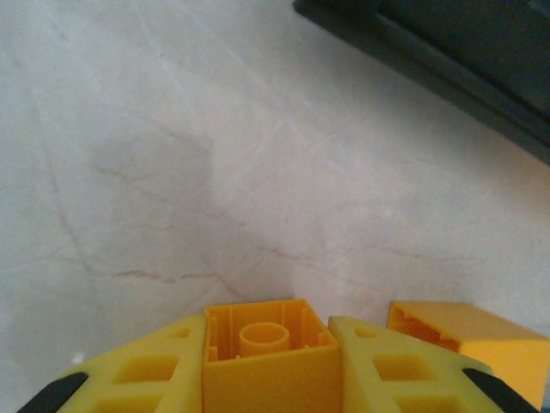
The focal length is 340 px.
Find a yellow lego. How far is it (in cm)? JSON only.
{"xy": [271, 371], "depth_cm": 7.1}
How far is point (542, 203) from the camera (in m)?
0.14
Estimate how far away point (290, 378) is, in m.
0.07
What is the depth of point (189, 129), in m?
0.10
